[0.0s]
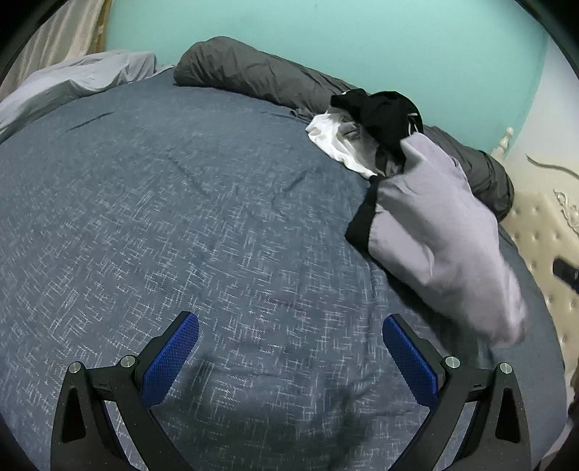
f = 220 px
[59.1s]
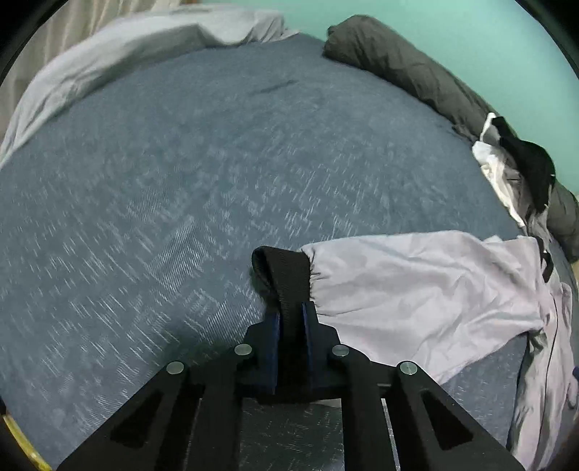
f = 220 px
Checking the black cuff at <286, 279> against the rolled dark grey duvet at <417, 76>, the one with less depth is the black cuff.
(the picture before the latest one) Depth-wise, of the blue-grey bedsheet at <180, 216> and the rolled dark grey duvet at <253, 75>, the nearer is the blue-grey bedsheet.
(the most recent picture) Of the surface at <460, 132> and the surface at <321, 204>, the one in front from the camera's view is the surface at <321, 204>.
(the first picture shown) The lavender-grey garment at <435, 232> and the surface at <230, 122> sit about 19.6 in from each other.
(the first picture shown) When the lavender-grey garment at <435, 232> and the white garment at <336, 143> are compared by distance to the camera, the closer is the lavender-grey garment.
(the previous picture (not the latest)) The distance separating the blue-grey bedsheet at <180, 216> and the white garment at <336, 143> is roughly 18.1 in.
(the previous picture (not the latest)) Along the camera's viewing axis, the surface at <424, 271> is 9.3 in out.
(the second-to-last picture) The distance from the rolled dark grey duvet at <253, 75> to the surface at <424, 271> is 33.0 in.
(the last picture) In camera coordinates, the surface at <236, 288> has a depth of 5.6 in.
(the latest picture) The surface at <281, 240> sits 6.6 in from the camera.
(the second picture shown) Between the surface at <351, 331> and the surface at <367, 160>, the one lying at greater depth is the surface at <367, 160>.
